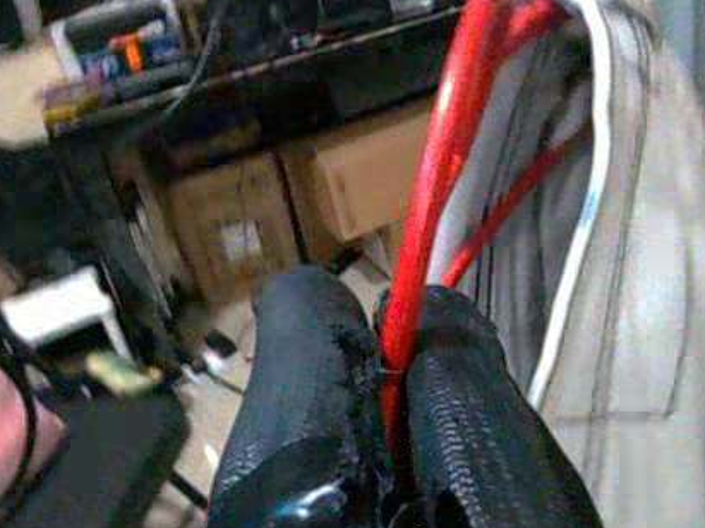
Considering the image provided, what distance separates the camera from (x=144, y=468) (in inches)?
33.39

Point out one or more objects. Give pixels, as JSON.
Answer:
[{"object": "pale cloth", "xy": [659, 282]}, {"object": "thin red hanger", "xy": [455, 127]}]

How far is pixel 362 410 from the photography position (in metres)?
0.068

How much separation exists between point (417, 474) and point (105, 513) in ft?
2.769

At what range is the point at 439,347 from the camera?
75mm

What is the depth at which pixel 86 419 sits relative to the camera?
926mm

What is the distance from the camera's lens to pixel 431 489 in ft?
0.206

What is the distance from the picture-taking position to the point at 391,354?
0.074 metres

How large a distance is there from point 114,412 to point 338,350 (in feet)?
3.059

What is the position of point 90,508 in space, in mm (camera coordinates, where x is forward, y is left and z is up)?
(815, 314, -291)

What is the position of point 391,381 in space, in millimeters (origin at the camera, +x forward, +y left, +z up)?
(74, -4, -13)

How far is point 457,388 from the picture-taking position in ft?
0.227

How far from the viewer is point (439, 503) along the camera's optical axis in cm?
6.2
